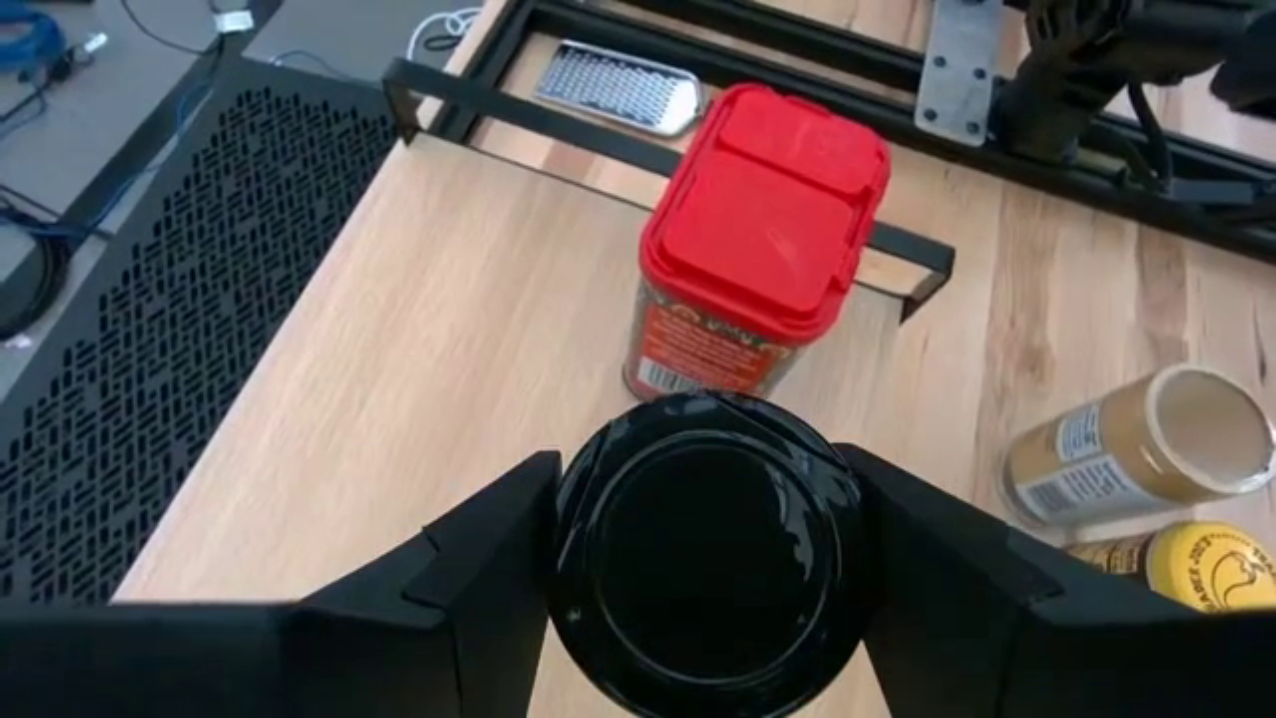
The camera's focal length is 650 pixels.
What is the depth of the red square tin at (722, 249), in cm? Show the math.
Real size ≈ 5.0 cm
Edges: (646, 221), (846, 294)
Apparent size = √((846 - 646)² + (294 - 221)²) = 213 px
Depth = focal length × real size / apparent size = 650 × 5.0 / 213 = 15.3 cm
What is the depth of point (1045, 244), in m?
0.452
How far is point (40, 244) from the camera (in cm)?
120.0
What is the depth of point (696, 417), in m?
0.089
